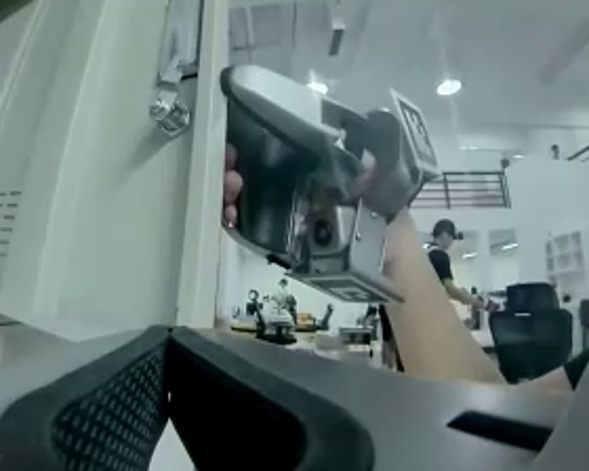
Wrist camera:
How much farther into the scene does the surface at column 423, row 268 lie than the surface at column 348, row 183, in centimetres?
Answer:
6.2 cm.
How far is the surface at column 348, row 183 located from the surface at column 423, row 268, in centimetres?
Answer:
10.9 cm.
Report the point-to-point distance between the surface at column 282, row 57 and the surface at column 417, row 297. [centimetres]
Answer:
524.8 cm.
Check which of the surface at column 337, row 59 and the surface at column 1, row 156 is farther from the camera.
Answer:
The surface at column 337, row 59.
What is the distance between the surface at column 245, row 17 and the surface at column 1, row 156, measured point to point, in centimetres?
Answer:
468.3 cm.
The surface at column 417, row 297 — depth, in centimetres?
Answer:
26.8 cm.
